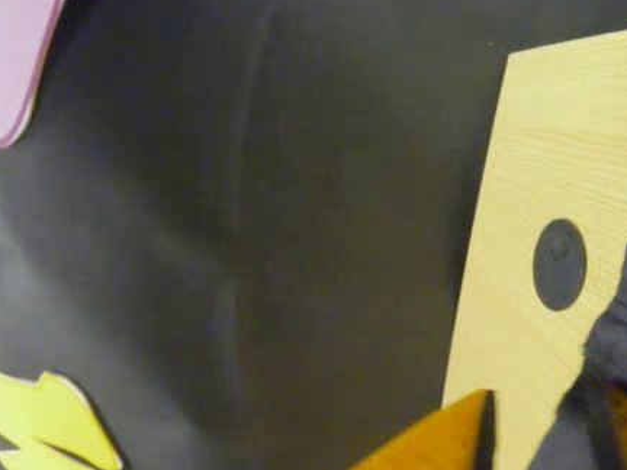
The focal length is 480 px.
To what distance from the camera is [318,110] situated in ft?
1.072

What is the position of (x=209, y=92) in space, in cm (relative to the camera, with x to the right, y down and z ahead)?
(-8.1, -10.7, 31.4)

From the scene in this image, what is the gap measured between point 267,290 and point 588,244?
230mm

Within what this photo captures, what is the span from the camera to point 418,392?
1.307 ft

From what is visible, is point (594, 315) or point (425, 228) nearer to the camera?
point (594, 315)

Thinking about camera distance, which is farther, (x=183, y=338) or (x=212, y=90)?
(x=183, y=338)

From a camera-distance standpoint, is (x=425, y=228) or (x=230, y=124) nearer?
(x=230, y=124)

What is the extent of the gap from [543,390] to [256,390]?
228mm

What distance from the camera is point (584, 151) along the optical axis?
0.699 feet

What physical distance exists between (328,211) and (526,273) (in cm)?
15.0

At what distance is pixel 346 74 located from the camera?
12.66 inches

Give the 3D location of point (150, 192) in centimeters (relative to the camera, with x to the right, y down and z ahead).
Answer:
(-12.1, -3.0, 32.2)

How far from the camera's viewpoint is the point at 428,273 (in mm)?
373

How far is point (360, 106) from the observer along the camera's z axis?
329 millimetres

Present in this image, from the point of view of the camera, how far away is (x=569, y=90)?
232mm

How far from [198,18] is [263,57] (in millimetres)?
62

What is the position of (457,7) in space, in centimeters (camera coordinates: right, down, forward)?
(9.3, -19.5, 30.3)

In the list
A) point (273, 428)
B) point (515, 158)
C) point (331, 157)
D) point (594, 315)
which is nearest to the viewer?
point (594, 315)

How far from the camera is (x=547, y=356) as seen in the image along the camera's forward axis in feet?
0.774

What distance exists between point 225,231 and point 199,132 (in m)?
0.078

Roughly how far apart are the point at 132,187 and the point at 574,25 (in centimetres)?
36.2

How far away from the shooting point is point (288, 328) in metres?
0.360

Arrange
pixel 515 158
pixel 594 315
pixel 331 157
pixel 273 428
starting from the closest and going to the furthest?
pixel 594 315 → pixel 515 158 → pixel 331 157 → pixel 273 428
